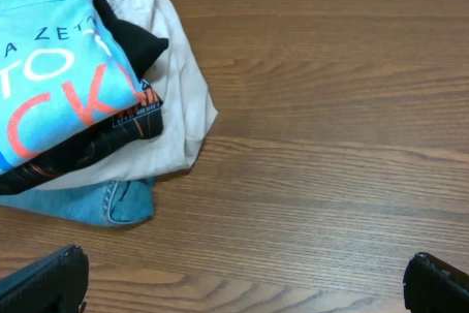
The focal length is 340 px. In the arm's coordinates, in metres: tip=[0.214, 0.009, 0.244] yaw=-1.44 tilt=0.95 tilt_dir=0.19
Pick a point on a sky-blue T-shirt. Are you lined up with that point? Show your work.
Sky-blue T-shirt: at (28, 76)
Going straight down, the gripper lands at: (267, 308)
Gap right in the image ≈ -0.178 m
Gap up in the image ≈ 0.151 m
Image right, in the arm's axes = (cos(yaw), sin(yaw)) = (cos(-1.44), sin(-1.44)) = (0.130, -0.991)
Image up, in the arm's axes = (-sin(yaw), cos(yaw)) = (0.991, 0.130)
Move = gap right · image right + gap up · image up = -0.178 · (0.130, -0.991) + 0.151 · (0.991, 0.130) = (0.127, 0.196) m
Goal = tip + move = (0.214, 0.009) + (0.127, 0.196) = (0.341, 0.205) m
Distance to move = √(0.127² + 0.196²) = 0.234 m
Lined up (within 0.02 m)? 0.234 ≥ 0.02, so no
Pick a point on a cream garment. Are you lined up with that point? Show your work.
Cream garment: at (163, 155)
Going straight down, the gripper lands at: (267, 308)
Gap right in the image ≈ -0.107 m
Gap up in the image ≈ 0.144 m
Image right, in the arm's axes = (cos(yaw), sin(yaw)) = (cos(-1.44), sin(-1.44)) = (0.130, -0.991)
Image up, in the arm's axes = (-sin(yaw), cos(yaw)) = (0.991, 0.130)
Move = gap right · image right + gap up · image up = -0.107 · (0.130, -0.991) + 0.144 · (0.991, 0.130) = (0.129, 0.125) m
Goal = tip + move = (0.214, 0.009) + (0.129, 0.125) = (0.343, 0.134) m
Distance to move = √(0.129² + 0.125²) = 0.180 m
Lined up (within 0.02 m)? 0.180 ≥ 0.02, so no
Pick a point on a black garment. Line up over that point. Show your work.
Black garment: at (134, 124)
Going straight down, the gripper lands at: (267, 308)
Gap right in the image ≈ -0.126 m
Gap up in the image ≈ 0.159 m
Image right, in the arm's axes = (cos(yaw), sin(yaw)) = (cos(-1.44), sin(-1.44)) = (0.130, -0.991)
Image up, in the arm's axes = (-sin(yaw), cos(yaw)) = (0.991, 0.130)
Move = gap right · image right + gap up · image up = -0.126 · (0.130, -0.991) + 0.159 · (0.991, 0.130) = (0.141, 0.146) m
Goal = tip + move = (0.214, 0.009) + (0.141, 0.146) = (0.355, 0.155) m
Distance to move = √(0.141² + 0.146²) = 0.203 m
Lined up before the move (within 0.02 m)? 0.203 ≥ 0.02, so no
